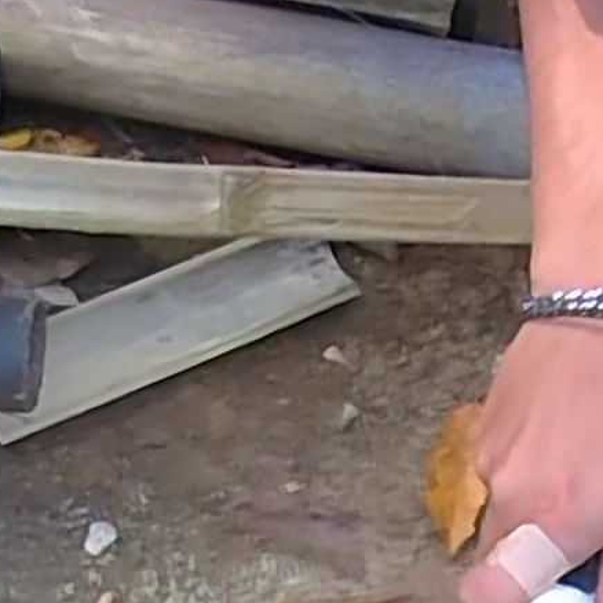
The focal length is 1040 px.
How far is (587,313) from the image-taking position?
1.261 feet

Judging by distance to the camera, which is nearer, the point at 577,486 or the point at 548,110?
the point at 577,486

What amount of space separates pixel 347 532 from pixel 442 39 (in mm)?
300

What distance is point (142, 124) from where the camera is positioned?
0.683 metres

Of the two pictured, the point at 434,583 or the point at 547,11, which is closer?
the point at 547,11

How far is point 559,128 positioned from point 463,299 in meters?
0.255

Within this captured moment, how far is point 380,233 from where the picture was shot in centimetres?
59.3

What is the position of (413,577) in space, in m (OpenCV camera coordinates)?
(0.061, 0.151, 0.575)

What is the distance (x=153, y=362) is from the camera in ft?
2.021

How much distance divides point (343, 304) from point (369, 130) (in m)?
0.108

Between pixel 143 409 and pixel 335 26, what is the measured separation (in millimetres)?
258

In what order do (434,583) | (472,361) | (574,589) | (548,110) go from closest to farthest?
(574,589), (548,110), (434,583), (472,361)

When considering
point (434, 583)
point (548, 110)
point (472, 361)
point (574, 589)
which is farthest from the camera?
point (472, 361)

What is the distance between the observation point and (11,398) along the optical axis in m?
0.482

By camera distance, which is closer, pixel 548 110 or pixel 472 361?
pixel 548 110

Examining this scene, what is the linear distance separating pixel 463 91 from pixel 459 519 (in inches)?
9.88

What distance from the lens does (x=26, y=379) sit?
47.5cm

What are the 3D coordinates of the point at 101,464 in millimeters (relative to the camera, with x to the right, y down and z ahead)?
(-115, 94, 597)

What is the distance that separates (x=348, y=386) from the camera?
2.054ft

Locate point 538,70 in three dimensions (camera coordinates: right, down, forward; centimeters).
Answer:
(9.6, -9.3, 42.4)

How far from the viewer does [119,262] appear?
648 millimetres

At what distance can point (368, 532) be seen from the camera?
1.912ft

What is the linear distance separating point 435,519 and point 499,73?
267mm
